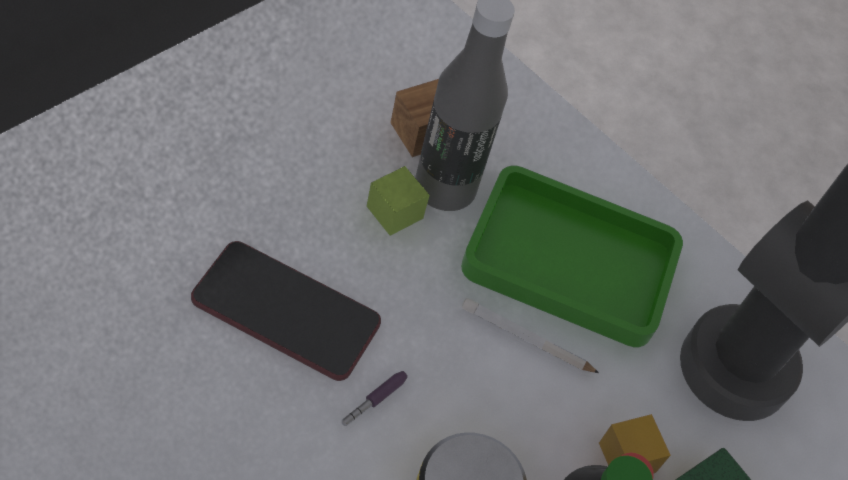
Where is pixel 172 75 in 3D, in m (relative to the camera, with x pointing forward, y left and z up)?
(1.076, 0.243, 0.159)

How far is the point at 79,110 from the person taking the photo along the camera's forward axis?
1.036 meters

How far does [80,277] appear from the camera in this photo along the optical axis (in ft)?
3.079

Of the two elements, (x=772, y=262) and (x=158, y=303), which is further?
(x=158, y=303)

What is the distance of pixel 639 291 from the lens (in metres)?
1.014

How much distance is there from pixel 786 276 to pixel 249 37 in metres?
0.579

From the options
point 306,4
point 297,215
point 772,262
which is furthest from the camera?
point 306,4

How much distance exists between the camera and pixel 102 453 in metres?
0.857

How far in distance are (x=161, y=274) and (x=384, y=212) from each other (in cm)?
20.1

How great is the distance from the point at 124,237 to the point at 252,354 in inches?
6.25

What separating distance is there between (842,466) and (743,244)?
1301 mm

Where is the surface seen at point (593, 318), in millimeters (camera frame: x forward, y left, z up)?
(970, -147, -68)

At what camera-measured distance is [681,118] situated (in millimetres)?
2371

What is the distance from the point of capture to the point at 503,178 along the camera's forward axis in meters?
1.038

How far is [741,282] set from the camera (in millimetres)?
1041

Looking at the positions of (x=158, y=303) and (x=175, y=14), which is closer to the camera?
(x=158, y=303)

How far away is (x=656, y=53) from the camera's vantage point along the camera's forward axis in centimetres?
247.0
